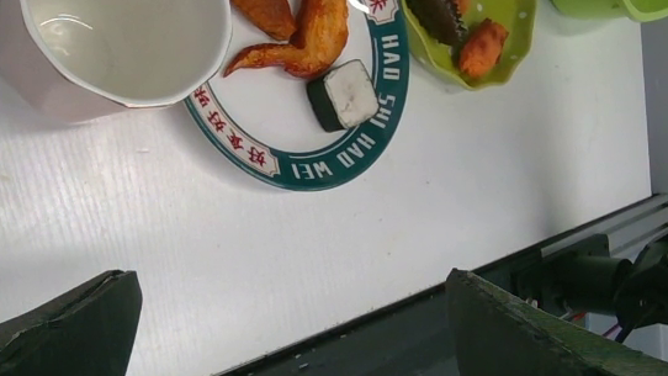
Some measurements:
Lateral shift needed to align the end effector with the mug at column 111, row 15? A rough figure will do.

left: 9 cm

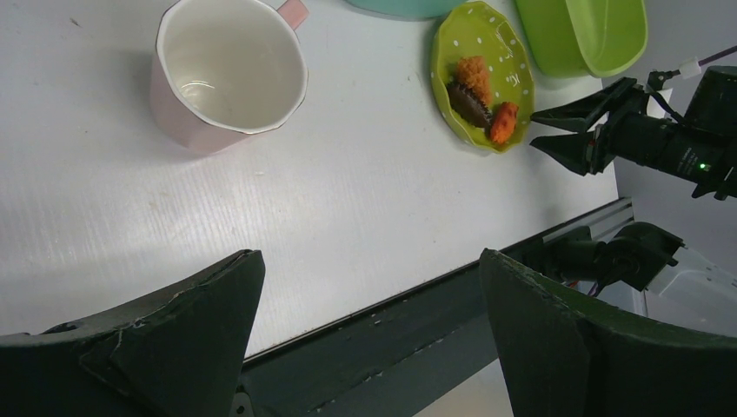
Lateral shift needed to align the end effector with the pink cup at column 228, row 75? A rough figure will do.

left: 11 cm

